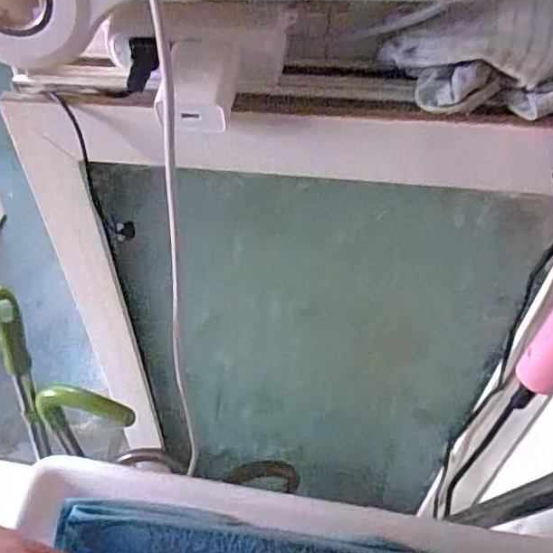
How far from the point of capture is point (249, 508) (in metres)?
0.48

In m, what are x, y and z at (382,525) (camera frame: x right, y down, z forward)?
(0.080, 0.192, 0.472)

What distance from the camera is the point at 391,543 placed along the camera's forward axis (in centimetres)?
46.7

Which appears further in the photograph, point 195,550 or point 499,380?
point 499,380

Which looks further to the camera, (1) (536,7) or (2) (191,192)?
(2) (191,192)

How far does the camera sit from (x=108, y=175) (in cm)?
46.6

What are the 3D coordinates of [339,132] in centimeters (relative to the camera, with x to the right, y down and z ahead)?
(4.2, -9.9, 40.9)

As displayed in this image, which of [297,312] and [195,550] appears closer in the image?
[195,550]

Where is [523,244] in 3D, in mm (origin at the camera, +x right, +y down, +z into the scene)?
(186, -25, 478)

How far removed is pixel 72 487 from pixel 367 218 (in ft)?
1.09

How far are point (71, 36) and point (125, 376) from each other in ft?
1.59

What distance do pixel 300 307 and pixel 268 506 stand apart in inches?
7.61

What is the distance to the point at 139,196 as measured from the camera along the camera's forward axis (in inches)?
19.20

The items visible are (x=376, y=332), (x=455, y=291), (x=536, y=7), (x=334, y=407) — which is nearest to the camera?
(x=536, y=7)

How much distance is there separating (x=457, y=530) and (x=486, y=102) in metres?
0.31

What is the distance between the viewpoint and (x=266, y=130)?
41.0cm

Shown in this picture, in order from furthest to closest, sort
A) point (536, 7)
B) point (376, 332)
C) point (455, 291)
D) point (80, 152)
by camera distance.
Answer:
point (376, 332), point (455, 291), point (80, 152), point (536, 7)

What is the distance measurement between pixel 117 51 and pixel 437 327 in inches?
14.73

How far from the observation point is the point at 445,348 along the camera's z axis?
59.2 centimetres

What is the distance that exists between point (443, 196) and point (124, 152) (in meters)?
0.24

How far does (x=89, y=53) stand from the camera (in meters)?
0.45

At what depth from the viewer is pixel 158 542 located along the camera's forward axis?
47.3 cm

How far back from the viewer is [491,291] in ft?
1.72
